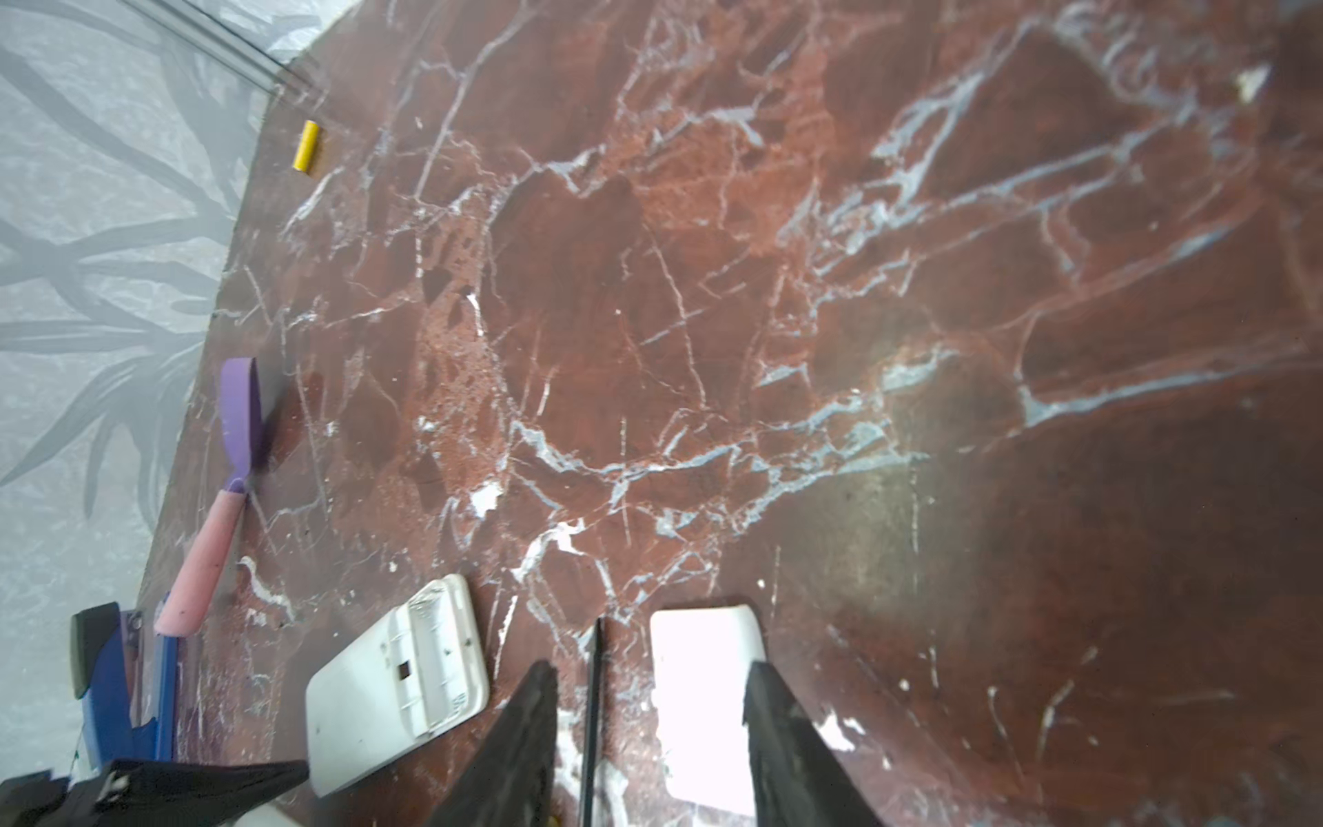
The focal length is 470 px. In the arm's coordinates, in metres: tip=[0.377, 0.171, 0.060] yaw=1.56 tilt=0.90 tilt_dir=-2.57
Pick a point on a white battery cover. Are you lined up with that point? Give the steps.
White battery cover: pixel (705, 688)
Where the gripper would land, going straight down: (737, 641)
Error right in the image ≈ -0.011 m
Error up in the image ≈ -0.013 m
Image right, in the arm's axes = (cos(yaw), sin(yaw)) = (cos(1.56), sin(1.56)) = (0.011, 1.000)
Image up, in the arm's axes = (-sin(yaw), cos(yaw)) = (-1.000, 0.011)
Move = error right · image right + error up · image up = -0.011 · (0.011, 1.000) + (-0.013) · (-1.000, 0.011) = (0.013, -0.011) m
Goal = tip + move = (0.377, 0.171) + (0.013, -0.011) = (0.390, 0.160) m
Length of the move = √(0.013² + (-0.011)²) = 0.017 m
Lined up (within 0.02 m)? 0.017 < 0.02, so yes
